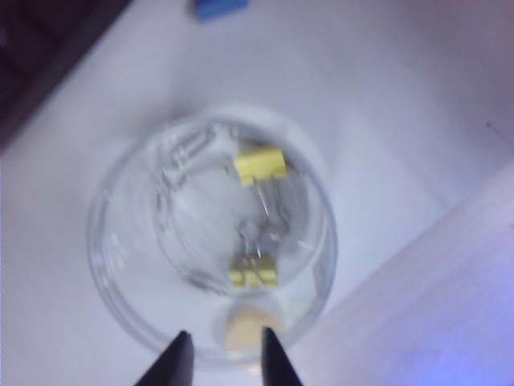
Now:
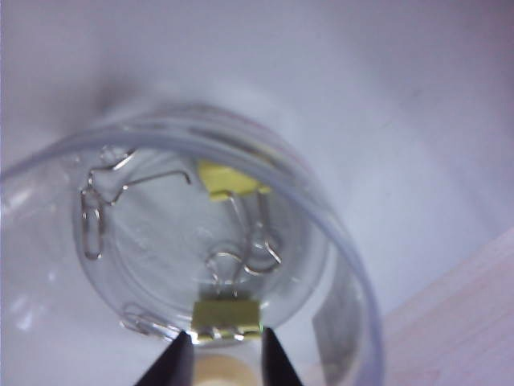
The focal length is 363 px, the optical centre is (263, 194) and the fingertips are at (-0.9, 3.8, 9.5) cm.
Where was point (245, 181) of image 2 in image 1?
[264, 170]
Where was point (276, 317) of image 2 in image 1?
[288, 272]
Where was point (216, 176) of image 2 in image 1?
[246, 166]
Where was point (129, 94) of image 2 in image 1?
[191, 114]
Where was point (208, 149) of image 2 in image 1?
[241, 148]
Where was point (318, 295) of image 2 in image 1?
[317, 255]
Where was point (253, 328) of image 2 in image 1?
[271, 276]
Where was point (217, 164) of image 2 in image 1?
[246, 158]
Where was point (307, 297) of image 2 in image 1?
[309, 257]
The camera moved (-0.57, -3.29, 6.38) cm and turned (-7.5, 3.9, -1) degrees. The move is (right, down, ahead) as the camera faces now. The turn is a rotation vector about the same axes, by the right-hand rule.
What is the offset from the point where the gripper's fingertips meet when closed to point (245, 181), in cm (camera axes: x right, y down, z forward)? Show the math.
Same point in image 1: (264, 170)
Lens distortion: small
With the camera's turn undone = (264, 170) rotated by (7.5, -3.9, 1) degrees = (240, 121)
Parallax in y = 121 − 181 = -60 px
Pixels from centre = 121 − 194 = -73 px
Depth = (focal length × move down − pixels from centre × move ahead) / parallax = (363 × (-3.29) − (-73) × 6.38) / (-60) = (-1194.27 − (-465.74)) / (-60) = -728.53 / (-60) = 12.1 cm
Right of the camera = (x − centre x) × depth / focal length = (245 − 263) × 12.1 / 363 = -0.6 cm
Down from the camera = (y − centre y) × depth / focal length = (181 − 194) × 12.1 / 363 = -0.4 cm
From the fingertips = (right, down, depth) − fingertips = (-0.6, -0.4, 12.1) − (-0.9, 3.8, 9.5) = (0.3, -4.2, 2.6) cm
Between the fingers? no
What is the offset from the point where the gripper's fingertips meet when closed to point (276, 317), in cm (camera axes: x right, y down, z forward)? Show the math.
Same point in image 1: (288, 272)
Lens distortion: small
With the camera's turn undone = (288, 272) rotated by (7.5, -3.9, 1) degrees = (262, 223)
Parallax in y = 223 − 317 = -94 px
Pixels from centre = 223 − 194 = 29 px
Depth = (focal length × move down − pixels from centre × move ahead) / parallax = (363 × (-3.29) − 29 × 6.38) / (-94) = (-1194.27 − 185.02) / (-94) = -1379.29 / (-94) = 14.7 cm
Right of the camera = (x − centre x) × depth / focal length = (276 − 263) × 14.7 / 363 = 0.5 cm
Down from the camera = (y − centre y) × depth / focal length = (317 − 194) × 14.7 / 363 = 5.0 cm
From the fingertips = (right, down, depth) − fingertips = (0.5, 5.0, 14.7) − (-0.9, 3.8, 9.5) = (1.4, 1.2, 5.2) cm
Between the fingers? no
